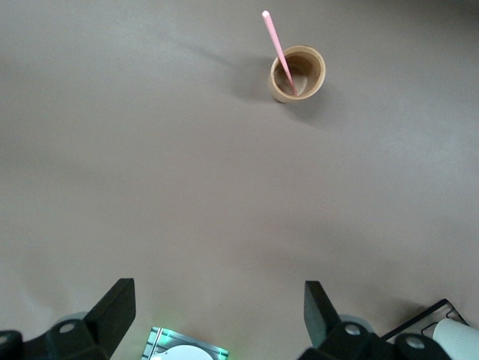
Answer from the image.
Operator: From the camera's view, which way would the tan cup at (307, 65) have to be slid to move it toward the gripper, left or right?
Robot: left
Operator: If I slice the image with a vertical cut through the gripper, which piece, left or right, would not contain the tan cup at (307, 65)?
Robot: left
